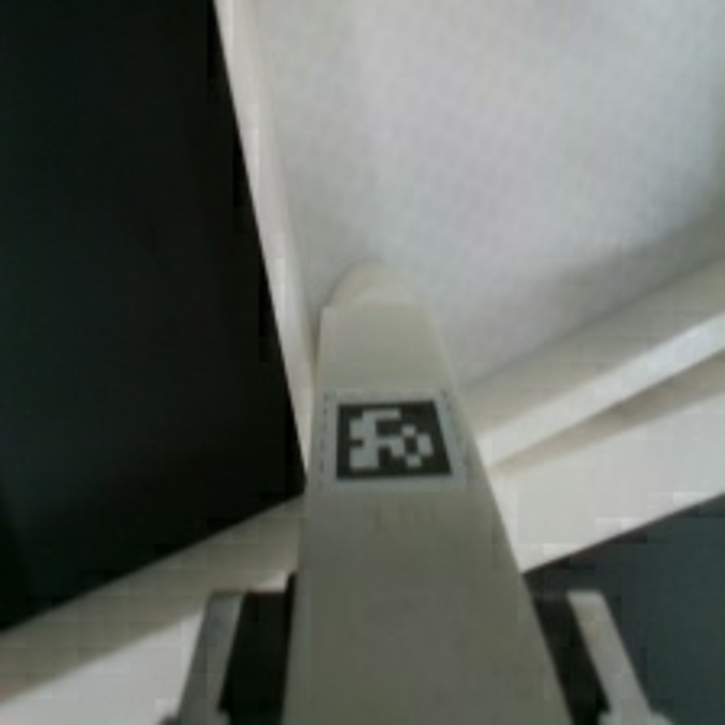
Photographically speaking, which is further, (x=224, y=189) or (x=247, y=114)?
(x=224, y=189)

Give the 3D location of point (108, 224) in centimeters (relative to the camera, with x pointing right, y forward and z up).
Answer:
(-8.6, 17.0, 2.5)

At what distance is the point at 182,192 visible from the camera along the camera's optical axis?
0.17m

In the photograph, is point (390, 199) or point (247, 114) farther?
point (390, 199)

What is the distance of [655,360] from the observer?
166mm

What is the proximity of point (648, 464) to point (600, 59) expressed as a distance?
7.7 centimetres

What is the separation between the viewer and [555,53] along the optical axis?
0.17 m

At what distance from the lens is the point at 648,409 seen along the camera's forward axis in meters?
0.17

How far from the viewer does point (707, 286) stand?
17.9 centimetres

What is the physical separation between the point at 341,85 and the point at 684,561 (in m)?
0.17

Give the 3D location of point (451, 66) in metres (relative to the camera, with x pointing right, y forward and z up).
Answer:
(0.027, 0.168, 0.054)

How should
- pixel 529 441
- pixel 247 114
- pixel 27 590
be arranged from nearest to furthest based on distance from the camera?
pixel 247 114
pixel 529 441
pixel 27 590

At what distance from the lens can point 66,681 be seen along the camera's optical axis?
6.48 inches

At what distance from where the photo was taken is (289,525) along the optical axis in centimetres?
18.2

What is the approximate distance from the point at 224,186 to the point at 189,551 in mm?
78

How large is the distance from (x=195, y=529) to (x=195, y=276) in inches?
2.12

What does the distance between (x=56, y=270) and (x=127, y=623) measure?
0.07m

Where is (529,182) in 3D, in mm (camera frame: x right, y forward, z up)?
(55, 176, 34)

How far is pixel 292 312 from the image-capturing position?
0.494ft

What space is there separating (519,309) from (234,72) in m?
0.11

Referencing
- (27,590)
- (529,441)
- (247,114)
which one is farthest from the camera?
(27,590)

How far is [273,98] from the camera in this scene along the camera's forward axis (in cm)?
16.5
